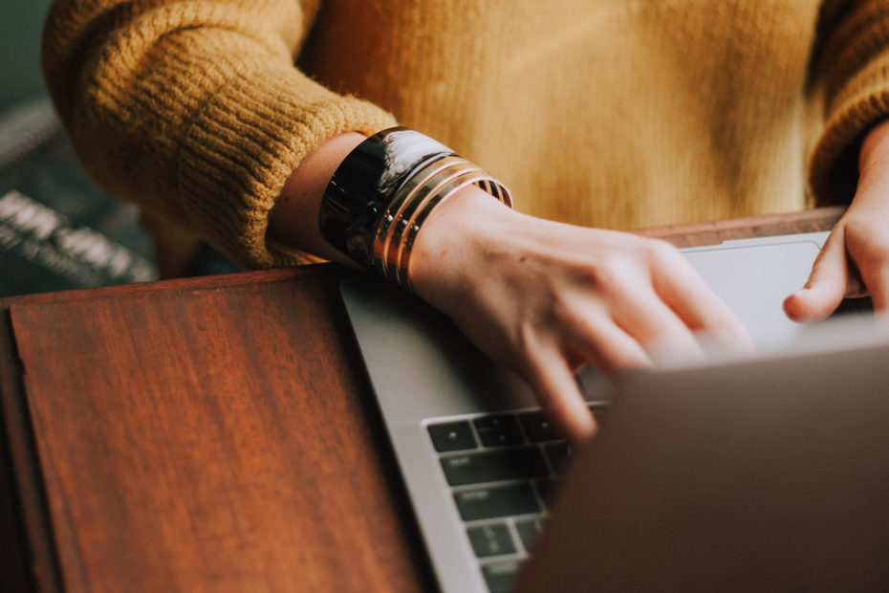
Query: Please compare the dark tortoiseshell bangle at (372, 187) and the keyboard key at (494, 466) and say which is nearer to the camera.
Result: The closer one is the keyboard key.
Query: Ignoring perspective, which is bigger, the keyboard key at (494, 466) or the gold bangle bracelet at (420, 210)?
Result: I think the gold bangle bracelet.
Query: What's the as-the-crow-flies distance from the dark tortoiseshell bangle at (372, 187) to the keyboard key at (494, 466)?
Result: 141 millimetres
